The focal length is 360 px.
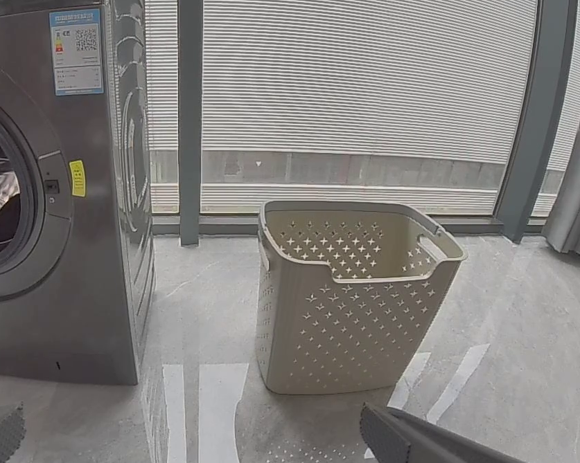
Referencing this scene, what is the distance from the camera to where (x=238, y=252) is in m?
1.260

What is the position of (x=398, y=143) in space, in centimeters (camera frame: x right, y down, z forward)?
(44.7, -35.0, 147.3)

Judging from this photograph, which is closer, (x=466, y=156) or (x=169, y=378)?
(x=169, y=378)

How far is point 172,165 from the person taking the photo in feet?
4.068

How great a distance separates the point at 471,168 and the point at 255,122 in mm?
1025

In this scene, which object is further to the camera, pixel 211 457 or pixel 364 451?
pixel 364 451

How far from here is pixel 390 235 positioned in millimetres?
881

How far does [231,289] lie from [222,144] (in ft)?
1.787

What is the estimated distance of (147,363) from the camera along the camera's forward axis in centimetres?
74.9

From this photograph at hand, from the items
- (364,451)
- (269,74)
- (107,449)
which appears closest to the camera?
(107,449)

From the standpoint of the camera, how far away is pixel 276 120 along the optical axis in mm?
1294

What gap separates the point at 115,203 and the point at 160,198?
85.7cm

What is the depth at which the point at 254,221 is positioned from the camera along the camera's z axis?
1.380 m

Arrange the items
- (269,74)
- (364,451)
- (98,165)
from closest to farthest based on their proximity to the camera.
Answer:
(98,165)
(364,451)
(269,74)

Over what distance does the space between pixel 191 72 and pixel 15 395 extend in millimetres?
979

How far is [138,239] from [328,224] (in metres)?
0.422

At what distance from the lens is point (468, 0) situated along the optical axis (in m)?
1.263

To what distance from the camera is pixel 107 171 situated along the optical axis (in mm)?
451

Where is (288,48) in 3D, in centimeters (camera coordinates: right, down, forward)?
(2.0, -63.0, 118.5)

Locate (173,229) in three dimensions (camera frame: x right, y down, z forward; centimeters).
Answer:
(-42.7, -0.8, 128.7)

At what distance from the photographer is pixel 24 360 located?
57.8cm

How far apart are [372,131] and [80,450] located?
1385 mm
